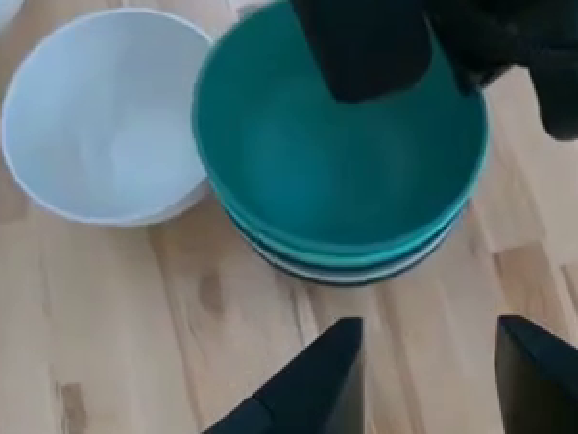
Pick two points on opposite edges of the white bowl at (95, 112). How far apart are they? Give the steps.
True size ≈ 14.1 cm
Edges: (101, 223), (107, 10)
Size in the image = √((107 - 101)² + (223 - 10)²) = 213 px
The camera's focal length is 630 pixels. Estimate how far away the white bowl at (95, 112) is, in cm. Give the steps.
Depth = focal length × true size / size in the image = 630 × 14.1 / 213 = 41.7 cm
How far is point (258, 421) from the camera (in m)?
0.068
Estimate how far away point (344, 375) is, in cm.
8.1
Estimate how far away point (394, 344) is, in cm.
43.4
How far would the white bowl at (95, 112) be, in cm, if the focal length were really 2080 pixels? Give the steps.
Depth = focal length × true size / size in the image = 2080 × 14.1 / 213 = 137.7 cm
